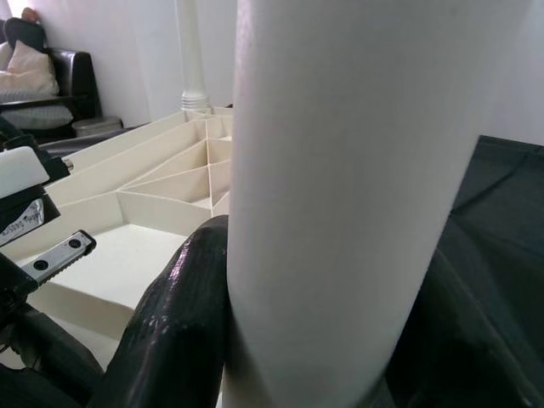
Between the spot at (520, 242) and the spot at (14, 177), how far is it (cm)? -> 36.7
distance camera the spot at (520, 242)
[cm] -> 30.3
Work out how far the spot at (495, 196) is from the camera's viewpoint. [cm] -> 39.9
